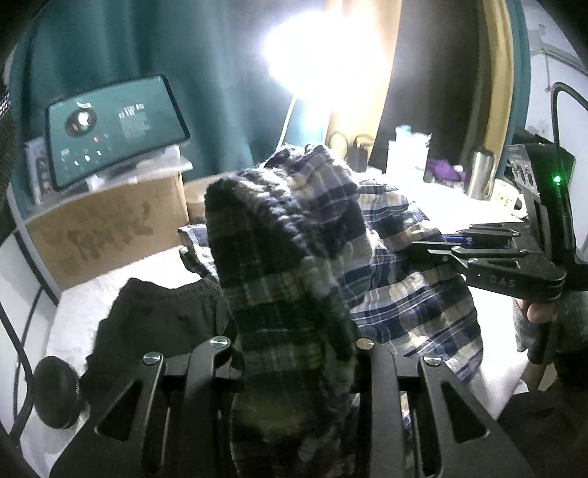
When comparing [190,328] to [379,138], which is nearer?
[190,328]

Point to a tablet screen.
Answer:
(110, 129)

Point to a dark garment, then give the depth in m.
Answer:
[158,316], 0.185 m

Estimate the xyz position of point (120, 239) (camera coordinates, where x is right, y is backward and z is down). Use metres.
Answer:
(-0.243, -0.251, -0.007)

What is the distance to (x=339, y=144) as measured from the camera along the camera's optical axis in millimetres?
527

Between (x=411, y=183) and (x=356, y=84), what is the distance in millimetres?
302

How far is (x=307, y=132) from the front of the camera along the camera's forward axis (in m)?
0.42

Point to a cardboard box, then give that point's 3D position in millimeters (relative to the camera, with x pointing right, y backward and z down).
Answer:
(107, 228), at (-252, -230, -22)

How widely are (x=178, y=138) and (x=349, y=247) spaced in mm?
325

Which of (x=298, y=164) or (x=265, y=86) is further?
(x=265, y=86)

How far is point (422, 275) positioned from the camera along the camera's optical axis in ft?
0.53

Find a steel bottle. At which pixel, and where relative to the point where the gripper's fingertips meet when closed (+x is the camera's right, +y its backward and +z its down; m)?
[478,173], offset (0.541, -0.333, -0.241)

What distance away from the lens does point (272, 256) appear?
7.4 centimetres

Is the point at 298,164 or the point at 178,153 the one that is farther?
the point at 178,153

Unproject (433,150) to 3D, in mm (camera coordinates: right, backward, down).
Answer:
(511, -647, -341)

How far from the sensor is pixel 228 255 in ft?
0.25

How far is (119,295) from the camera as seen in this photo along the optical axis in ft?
0.62

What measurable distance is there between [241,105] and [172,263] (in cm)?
30.6

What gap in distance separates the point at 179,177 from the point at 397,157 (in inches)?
21.80

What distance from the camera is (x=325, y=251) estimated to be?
3.22 inches

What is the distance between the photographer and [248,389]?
6.8 centimetres
